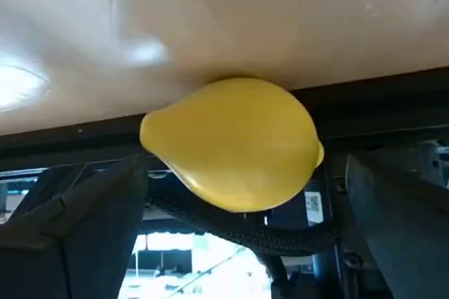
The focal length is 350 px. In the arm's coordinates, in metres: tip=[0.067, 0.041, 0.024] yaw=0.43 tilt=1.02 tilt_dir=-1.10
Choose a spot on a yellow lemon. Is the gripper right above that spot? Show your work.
Yellow lemon: pixel (234, 137)
Going straight down, the gripper lands at: (246, 165)
Gap right in the image ~ -0.003 m
Gap up in the image ~ 0.005 m
Image right, in the arm's axes = (cos(yaw), sin(yaw)) = (cos(0.43), sin(0.43)) = (0.909, 0.417)
Image up, in the arm's axes = (-sin(yaw), cos(yaw)) = (-0.417, 0.909)
Move = gap right * image right + gap up * image up = -0.003 * (0.909, 0.417) + 0.005 * (-0.417, 0.909) = (-0.005, 0.003) m
New position = tip + move = (0.067, 0.041) + (-0.005, 0.003) = (0.062, 0.044) m
Distance to move = sqrt((-0.005)**2 + 0.003**2) = 0.006 m
Lined up (within 0.02 m)? 0.006 < 0.02, so yes
